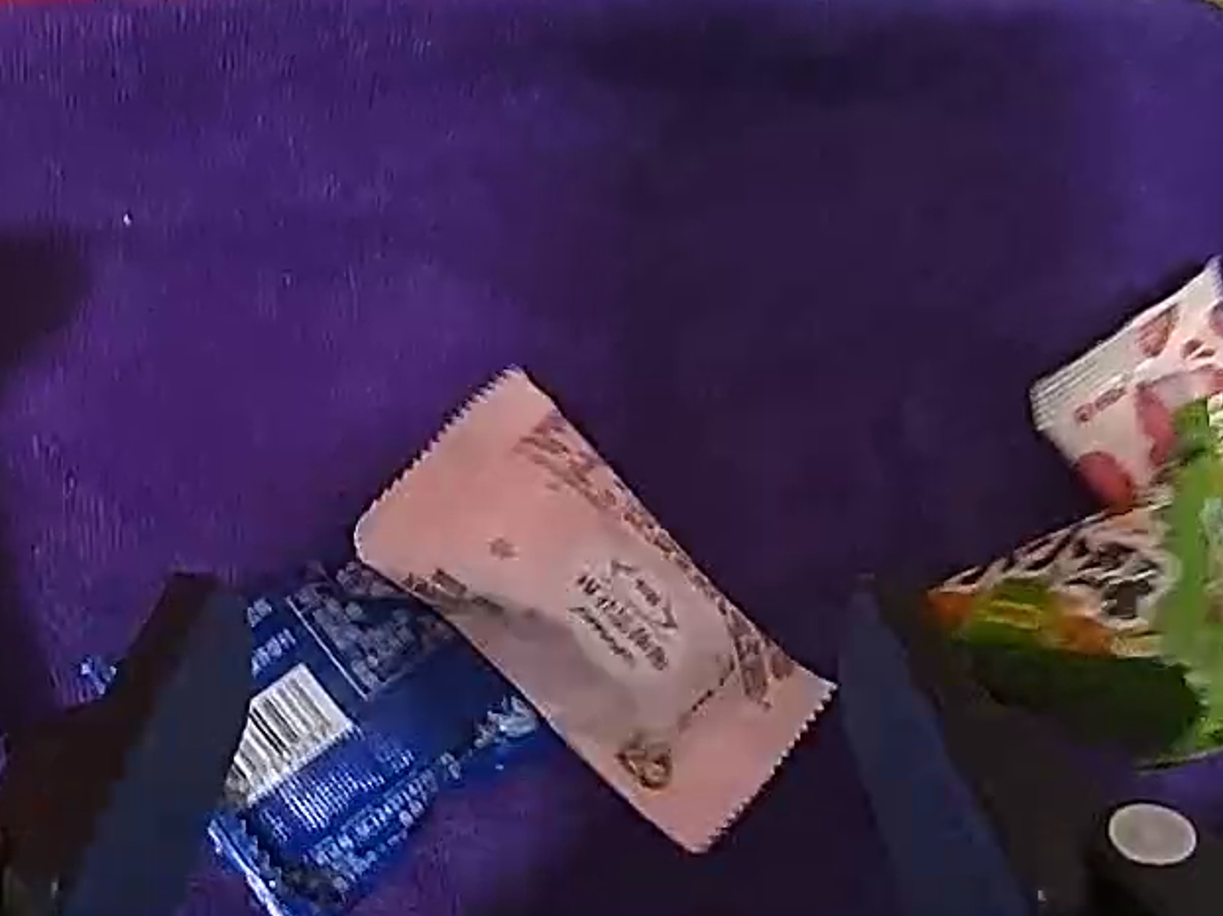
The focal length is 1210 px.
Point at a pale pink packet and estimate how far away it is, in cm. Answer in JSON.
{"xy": [506, 525], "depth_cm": 18.5}
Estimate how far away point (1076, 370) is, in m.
0.228
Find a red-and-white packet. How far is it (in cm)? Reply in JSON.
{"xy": [1107, 411], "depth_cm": 22.5}
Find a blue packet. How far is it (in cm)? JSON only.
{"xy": [374, 712], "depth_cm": 17.0}
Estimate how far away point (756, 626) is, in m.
0.205
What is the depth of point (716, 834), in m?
0.183
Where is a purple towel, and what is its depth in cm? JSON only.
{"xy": [199, 260], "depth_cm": 21.9}
